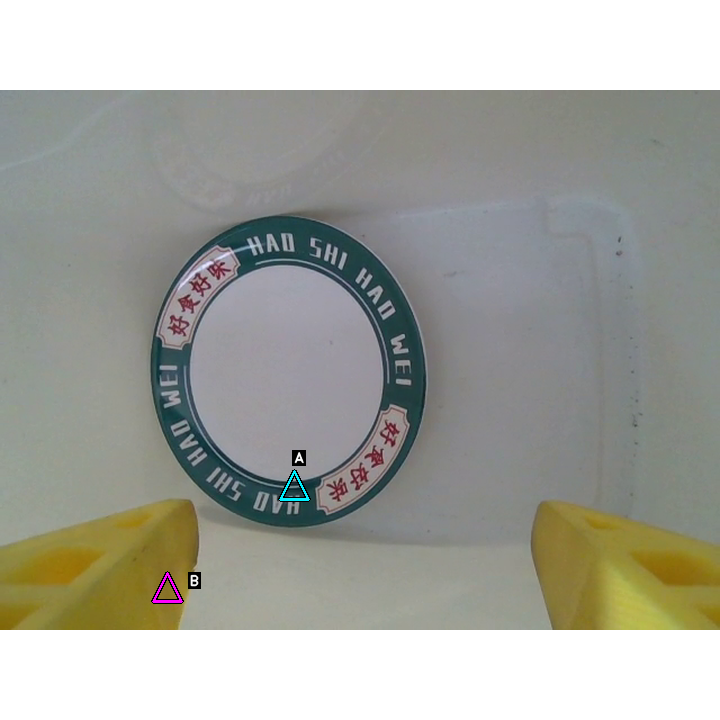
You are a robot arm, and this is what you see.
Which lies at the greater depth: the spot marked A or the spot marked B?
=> the spot marked A
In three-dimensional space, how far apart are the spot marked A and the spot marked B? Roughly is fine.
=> Looks like 18 cm.
